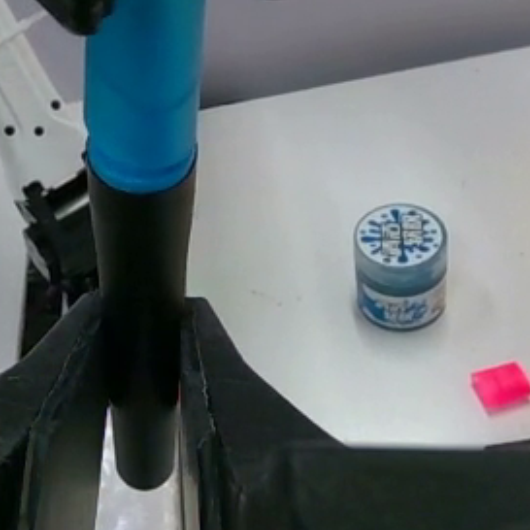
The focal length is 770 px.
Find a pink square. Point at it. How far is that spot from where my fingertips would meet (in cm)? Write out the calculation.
Where the fingertips would meet: at (144, 313), depth ≈ 14.9 cm
Pink square: at (503, 385), depth ≈ 50.1 cm
Forward = object depth − fingertip depth = 50.1 − 14.9 = 35.2 cm
Right of the fingertips ≈ 22.4 cm
Down from the fingertips ≈ 9.3 cm
Total distance = √(forward² + right² + down²) = √(35.2² + 22.4² + 9.3²) = 42.7 cm
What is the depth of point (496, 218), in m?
0.614
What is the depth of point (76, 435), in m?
0.094
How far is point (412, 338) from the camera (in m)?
0.552
